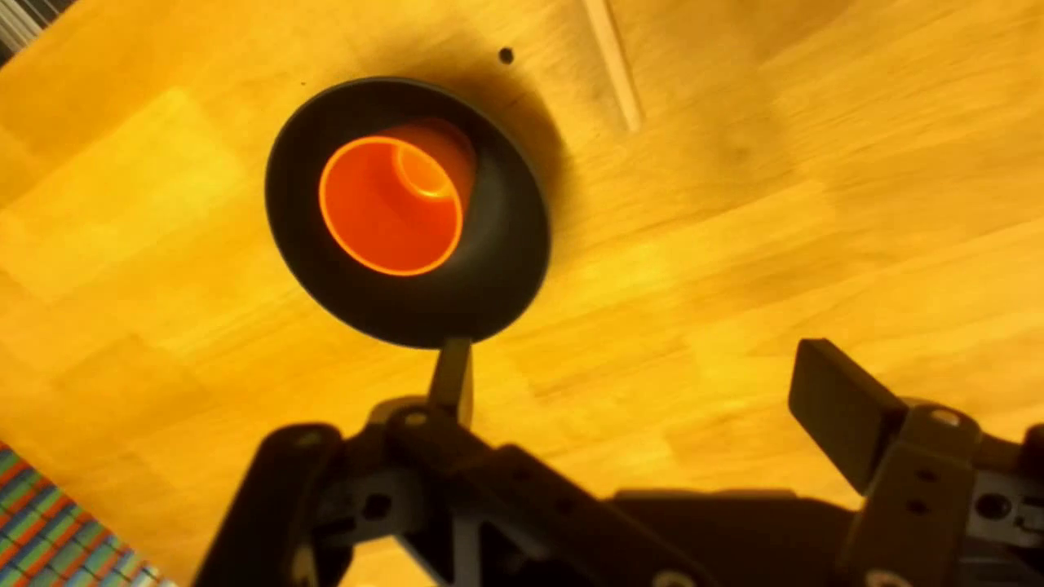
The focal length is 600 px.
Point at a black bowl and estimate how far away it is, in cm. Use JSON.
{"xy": [462, 300], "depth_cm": 41.6}
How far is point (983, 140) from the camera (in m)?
0.332
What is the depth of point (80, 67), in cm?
39.7
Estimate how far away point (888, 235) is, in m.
0.369
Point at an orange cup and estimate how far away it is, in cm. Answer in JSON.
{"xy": [396, 180], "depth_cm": 38.5}
